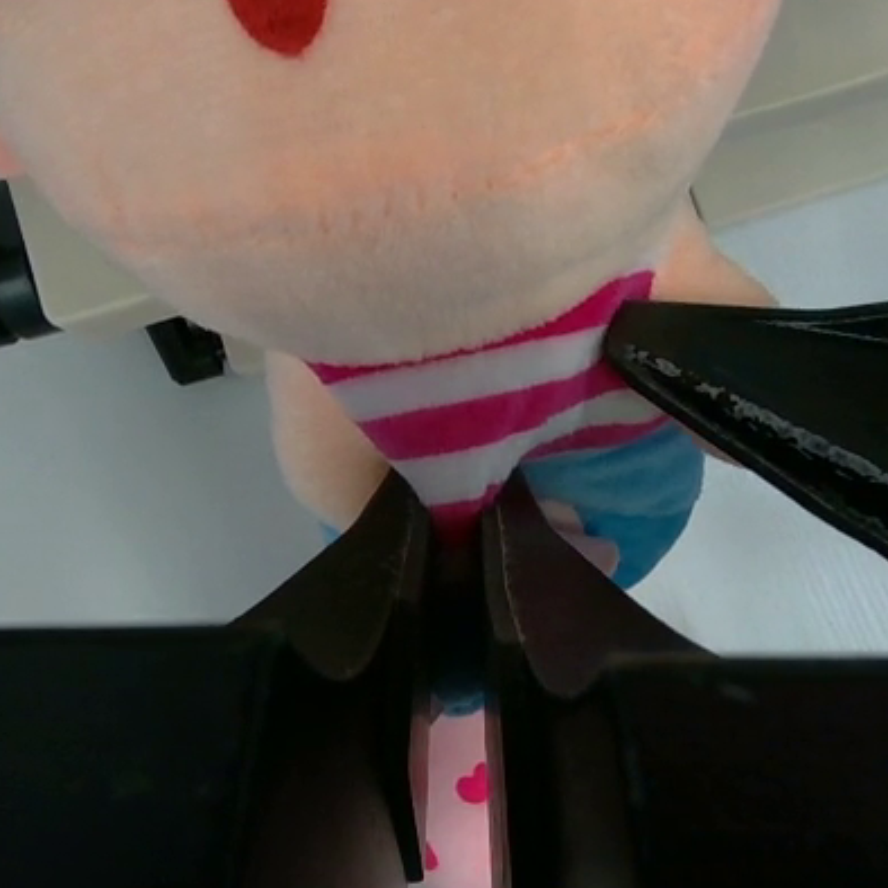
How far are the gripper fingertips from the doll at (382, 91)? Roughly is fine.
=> roughly 8 cm
